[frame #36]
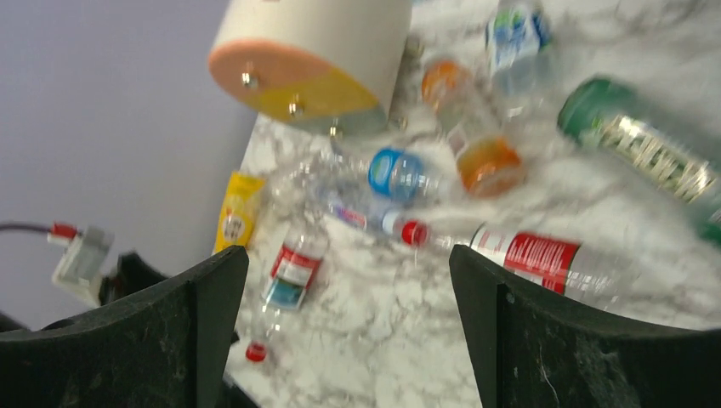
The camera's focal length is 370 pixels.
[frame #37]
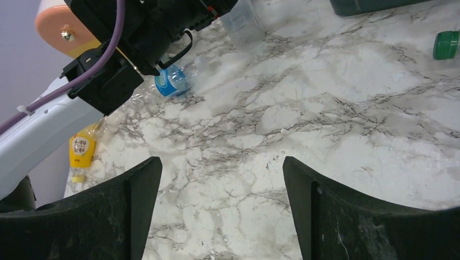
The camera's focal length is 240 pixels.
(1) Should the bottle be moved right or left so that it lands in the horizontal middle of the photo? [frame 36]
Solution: left
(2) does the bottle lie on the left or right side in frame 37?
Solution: right
